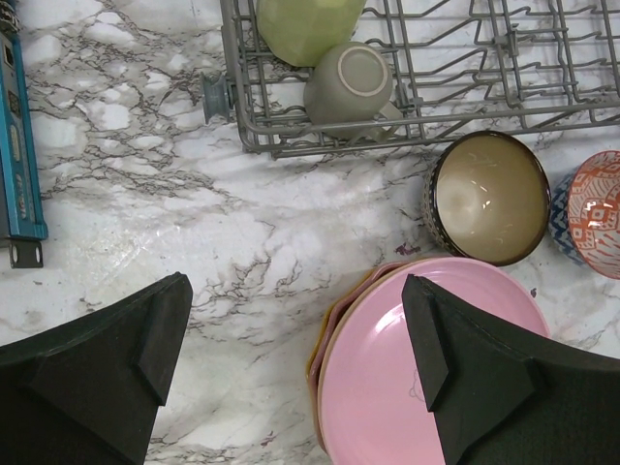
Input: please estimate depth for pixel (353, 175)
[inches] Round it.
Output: Roughly 14 inches.
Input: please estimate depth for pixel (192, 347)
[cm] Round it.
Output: It's 30 centimetres away.
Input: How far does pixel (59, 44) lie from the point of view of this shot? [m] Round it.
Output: The camera is 0.29 metres from pixel (59, 44).
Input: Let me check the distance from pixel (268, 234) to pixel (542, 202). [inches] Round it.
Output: approx 9 inches
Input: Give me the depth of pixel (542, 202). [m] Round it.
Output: Estimated at 0.32 metres.
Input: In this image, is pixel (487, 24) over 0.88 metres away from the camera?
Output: no
